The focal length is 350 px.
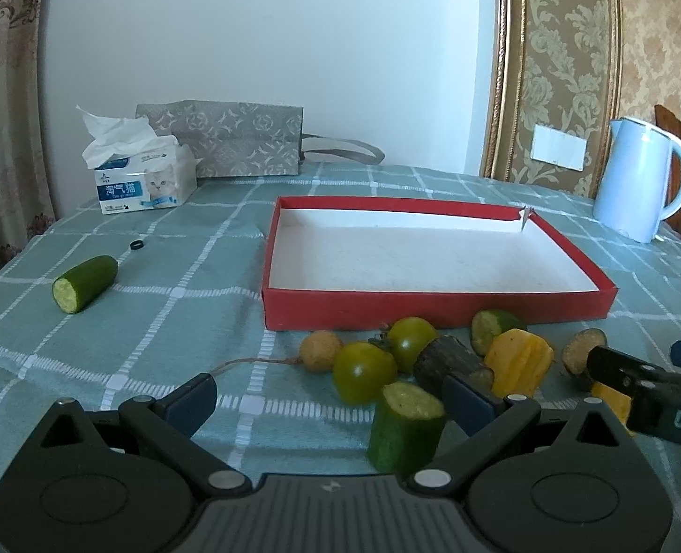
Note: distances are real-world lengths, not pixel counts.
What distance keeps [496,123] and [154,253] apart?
0.74 metres

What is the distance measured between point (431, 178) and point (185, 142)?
17.11 inches

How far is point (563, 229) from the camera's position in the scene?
0.47m

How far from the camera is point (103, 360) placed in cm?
19.3

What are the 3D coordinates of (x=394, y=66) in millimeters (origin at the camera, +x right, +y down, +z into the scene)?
(131, -504, 726)

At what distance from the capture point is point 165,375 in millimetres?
191

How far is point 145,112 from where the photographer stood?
480 mm

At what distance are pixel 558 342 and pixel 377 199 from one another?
0.24 m

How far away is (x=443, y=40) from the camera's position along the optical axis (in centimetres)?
68.8

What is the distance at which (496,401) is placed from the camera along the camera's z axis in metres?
0.10

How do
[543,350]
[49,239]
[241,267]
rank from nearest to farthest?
[543,350] < [241,267] < [49,239]

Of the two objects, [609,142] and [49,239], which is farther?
[609,142]

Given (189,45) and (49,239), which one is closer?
(49,239)

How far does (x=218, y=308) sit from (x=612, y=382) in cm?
26.4

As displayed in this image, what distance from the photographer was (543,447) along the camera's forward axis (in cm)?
8.1

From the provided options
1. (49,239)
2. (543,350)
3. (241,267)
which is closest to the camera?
(543,350)

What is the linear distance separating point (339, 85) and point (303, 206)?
530 millimetres

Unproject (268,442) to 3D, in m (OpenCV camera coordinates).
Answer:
(-0.036, 0.083, 0.160)

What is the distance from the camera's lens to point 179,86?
0.73m

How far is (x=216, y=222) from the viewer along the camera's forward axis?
1.281ft

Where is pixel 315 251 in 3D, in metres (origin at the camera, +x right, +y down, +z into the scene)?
(-0.024, -0.023, 0.333)

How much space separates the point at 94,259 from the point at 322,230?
0.768 ft

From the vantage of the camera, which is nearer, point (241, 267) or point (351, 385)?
point (351, 385)
